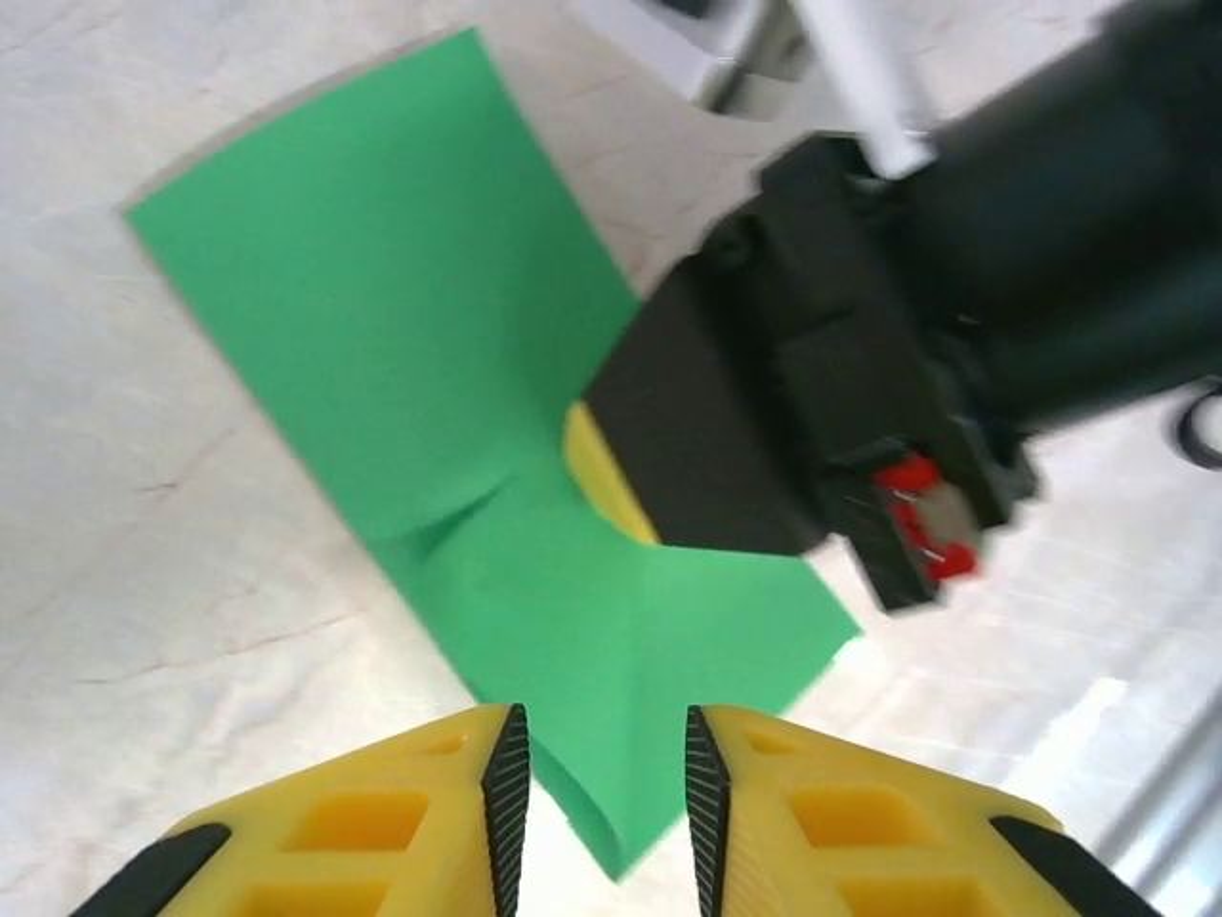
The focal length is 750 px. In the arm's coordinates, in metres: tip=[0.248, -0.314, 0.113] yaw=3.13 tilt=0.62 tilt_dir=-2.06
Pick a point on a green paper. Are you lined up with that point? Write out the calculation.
Green paper: at (388, 258)
Spot straight below the gripper: (480, 639)
Offset right in the picture ≈ -0.024 m
Offset up in the picture ≈ 0.093 m
Picture right, in the arm's axes = (cos(yaw), sin(yaw)) = (cos(3.13), sin(3.13)) = (-1.000, 0.012)
Picture up, in the arm's axes = (-sin(yaw), cos(yaw)) = (-0.012, -1.000)
Move = offset right × picture right + offset up × picture up = -0.024 × (-1.000, 0.012) + 0.093 × (-0.012, -1.000) = (0.023, -0.093) m
Target = tip + move = (0.248, -0.314) + (0.023, -0.093) = (0.271, -0.407) m
Length of the move = √(0.023² + (-0.093)²) = 0.096 m
Lined up (within 0.02 m)? 0.096 ≥ 0.02, so no
